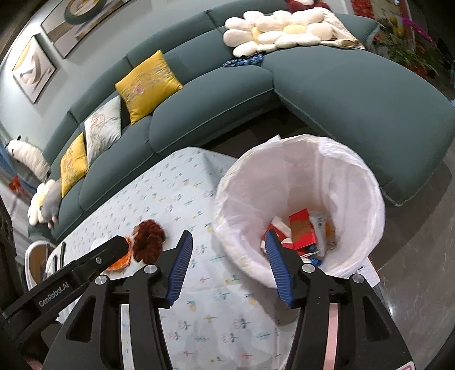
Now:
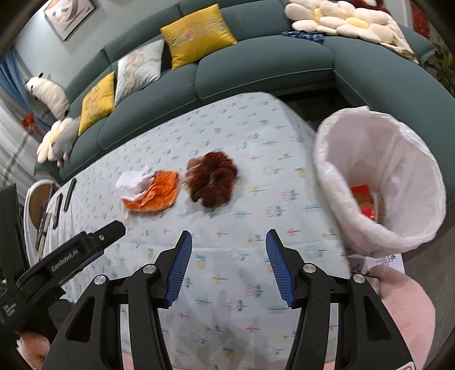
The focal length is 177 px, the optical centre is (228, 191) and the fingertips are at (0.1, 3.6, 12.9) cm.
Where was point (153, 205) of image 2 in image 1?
[115, 265]
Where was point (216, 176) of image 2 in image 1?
[148, 240]
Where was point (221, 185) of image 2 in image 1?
[152, 248]
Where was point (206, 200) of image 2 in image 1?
[144, 260]
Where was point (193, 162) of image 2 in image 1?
[135, 229]
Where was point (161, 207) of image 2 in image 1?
[121, 266]
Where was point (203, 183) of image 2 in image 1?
[139, 247]
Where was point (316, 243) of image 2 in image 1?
[221, 288]
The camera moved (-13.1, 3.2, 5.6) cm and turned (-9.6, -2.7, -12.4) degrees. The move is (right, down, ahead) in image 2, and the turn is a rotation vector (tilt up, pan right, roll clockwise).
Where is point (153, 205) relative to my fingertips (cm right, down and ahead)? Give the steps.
Match in image 1: (115, 265)
Lens distortion: too large to triangulate
Depth by eye ~ 28.8 cm
Right of the camera ~ -13.1 cm
Down from the camera ~ 2.4 cm
Offset = (right, down, depth) - fingertips = (-13.1, 2.4, 28.8) - (0.1, 3.6, 12.9) = (-13.2, -1.2, 15.9) cm
Between the fingers? no
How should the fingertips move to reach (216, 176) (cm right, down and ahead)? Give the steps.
Match in image 1: (148, 240)
Lens distortion: too large to triangulate
Depth by eye ~ 25.5 cm
Right of the camera = (x - centre x) * depth / focal length = (216 - 228) * 25.5 / 177 = -1.7 cm
Down from the camera = (y - centre y) * depth / focal length = (176 - 191) * 25.5 / 177 = -2.2 cm
Offset = (right, down, depth) - fingertips = (-1.7, -2.2, 25.5) - (0.1, 3.6, 12.9) = (-1.8, -5.8, 12.6) cm
Between the fingers? no
